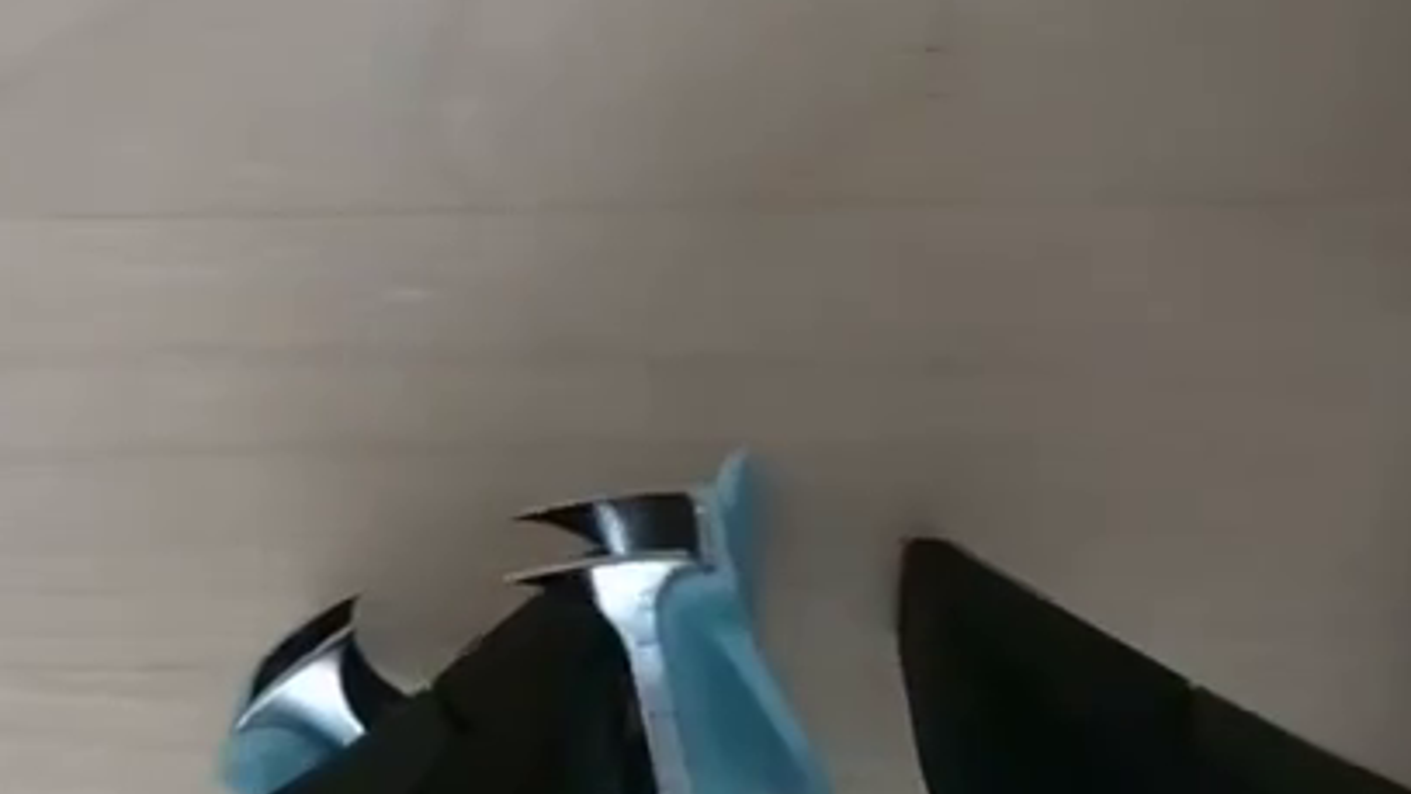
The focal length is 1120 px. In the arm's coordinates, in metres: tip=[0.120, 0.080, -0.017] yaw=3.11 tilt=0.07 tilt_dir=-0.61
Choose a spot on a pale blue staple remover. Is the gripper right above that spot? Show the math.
Pale blue staple remover: pixel (702, 722)
Where the gripper would land: (760, 592)
Offset right in the image ≈ -0.006 m
Offset up in the image ≈ -0.010 m
Image right, in the arm's axes = (cos(yaw), sin(yaw)) = (cos(3.11), sin(3.11)) = (-1.000, 0.032)
Image up, in the arm's axes = (-sin(yaw), cos(yaw)) = (-0.032, -1.000)
Move = offset right · image right + offset up · image up = -0.006 · (-1.000, 0.032) + (-0.010) · (-0.032, -1.000) = (0.006, 0.010) m
New position = tip + move = (0.120, 0.080) + (0.006, 0.010) = (0.126, 0.090) m
Length of the move = √(0.006² + 0.010²) = 0.012 m
Lined up (within 0.02 m)? 0.012 < 0.02, so yes
